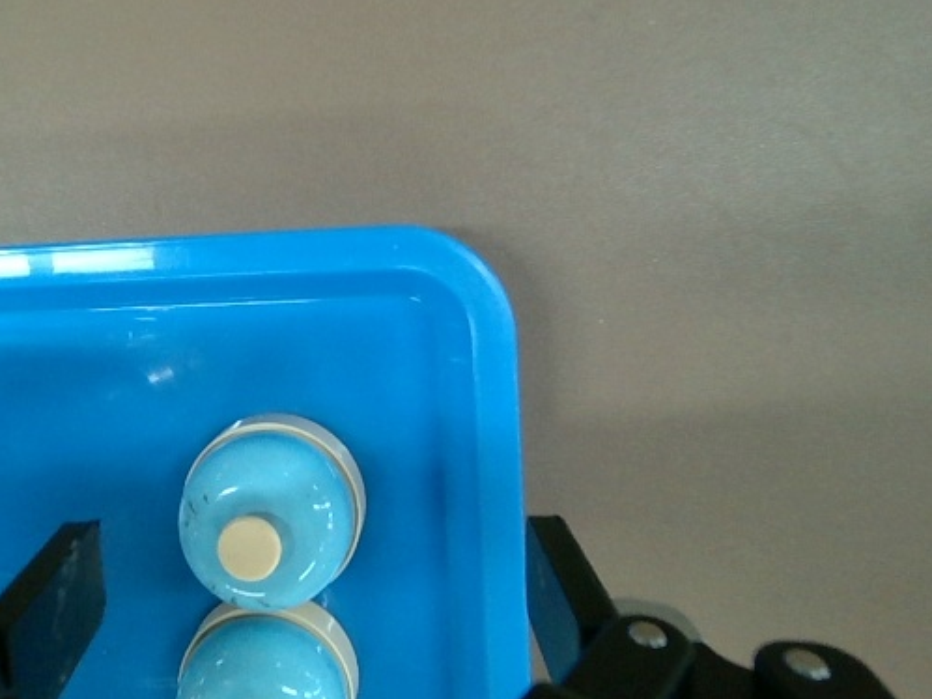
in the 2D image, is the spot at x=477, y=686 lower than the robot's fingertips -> yes
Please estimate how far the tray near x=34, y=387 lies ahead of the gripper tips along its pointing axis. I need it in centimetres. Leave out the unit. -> 11.0
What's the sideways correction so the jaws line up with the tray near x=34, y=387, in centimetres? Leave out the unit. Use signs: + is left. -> +11.1
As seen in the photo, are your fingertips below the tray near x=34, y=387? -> yes
